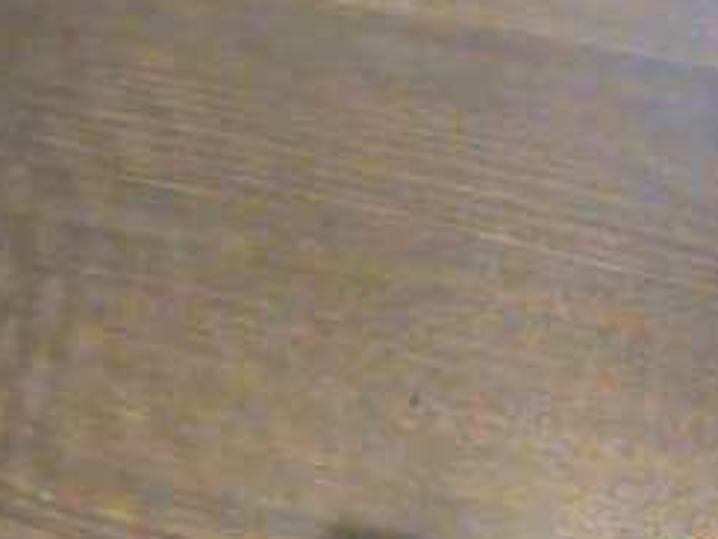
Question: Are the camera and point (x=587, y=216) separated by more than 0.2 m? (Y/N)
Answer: Y

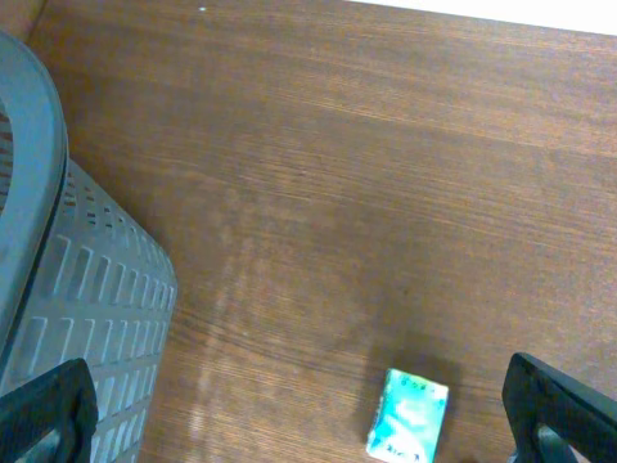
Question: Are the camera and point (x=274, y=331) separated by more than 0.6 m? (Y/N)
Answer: N

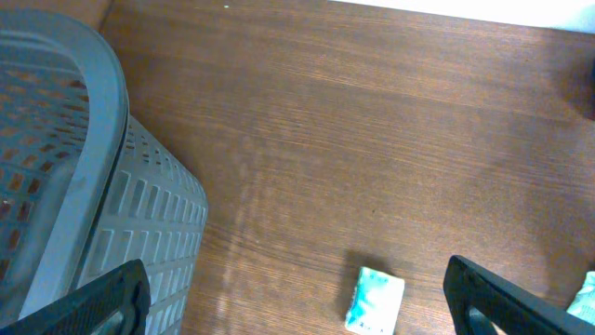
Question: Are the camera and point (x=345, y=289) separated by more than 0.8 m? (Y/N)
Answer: N

